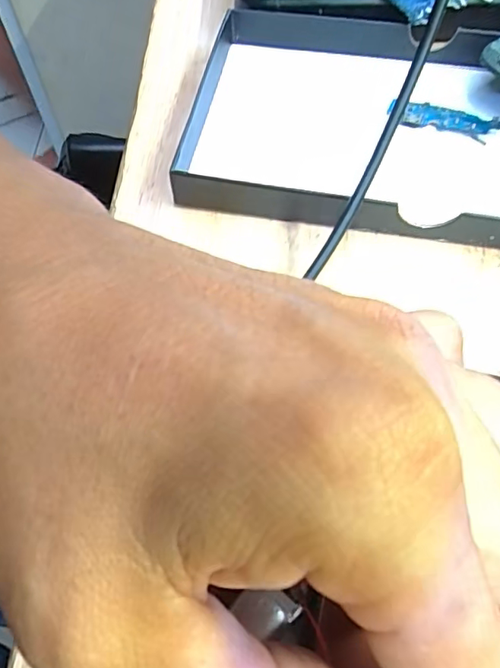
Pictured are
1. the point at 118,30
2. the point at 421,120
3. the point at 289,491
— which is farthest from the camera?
the point at 118,30

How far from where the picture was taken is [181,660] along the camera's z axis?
0.246 feet

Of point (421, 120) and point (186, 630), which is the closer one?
point (186, 630)

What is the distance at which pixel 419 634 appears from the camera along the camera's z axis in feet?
0.214

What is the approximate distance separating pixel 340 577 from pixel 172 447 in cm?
2.5

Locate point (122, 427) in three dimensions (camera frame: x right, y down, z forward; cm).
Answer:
(-1.7, 1.2, 6.8)

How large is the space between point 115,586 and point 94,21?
32.40 inches

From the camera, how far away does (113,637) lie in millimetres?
71

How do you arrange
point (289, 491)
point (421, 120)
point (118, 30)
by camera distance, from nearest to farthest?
1. point (289, 491)
2. point (421, 120)
3. point (118, 30)

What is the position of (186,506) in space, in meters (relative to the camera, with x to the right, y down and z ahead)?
(-0.008, 0.022, 0.065)

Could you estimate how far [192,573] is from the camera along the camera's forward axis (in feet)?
0.239

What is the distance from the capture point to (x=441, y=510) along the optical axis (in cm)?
6.1

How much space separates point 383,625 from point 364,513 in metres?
0.019

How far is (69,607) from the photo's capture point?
0.231ft

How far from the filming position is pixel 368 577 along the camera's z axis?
0.061 m

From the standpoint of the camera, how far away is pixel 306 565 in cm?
6.2

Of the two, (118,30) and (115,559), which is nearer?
(115,559)

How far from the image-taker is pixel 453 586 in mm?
64

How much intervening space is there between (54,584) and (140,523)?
0.049ft

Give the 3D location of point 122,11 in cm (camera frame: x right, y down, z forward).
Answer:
(-16.7, -42.2, 69.8)

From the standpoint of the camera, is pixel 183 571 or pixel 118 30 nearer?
pixel 183 571

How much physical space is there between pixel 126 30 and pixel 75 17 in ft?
0.248
